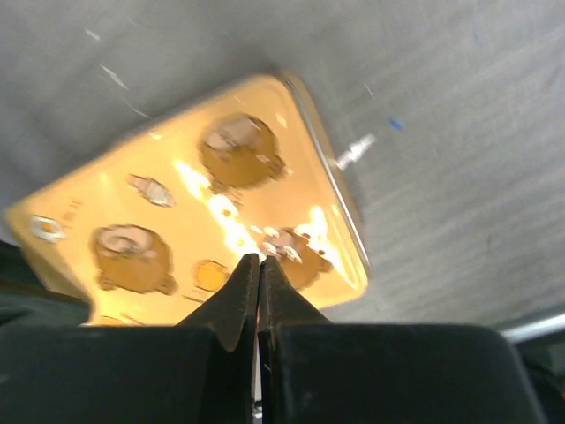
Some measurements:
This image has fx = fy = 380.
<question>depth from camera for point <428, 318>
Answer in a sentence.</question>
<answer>The depth is 26.6cm.</answer>
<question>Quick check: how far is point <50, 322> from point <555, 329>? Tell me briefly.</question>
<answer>Close to 31.6cm.</answer>
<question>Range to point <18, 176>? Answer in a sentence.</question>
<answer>It's roughly 26.3cm from the lens.</answer>
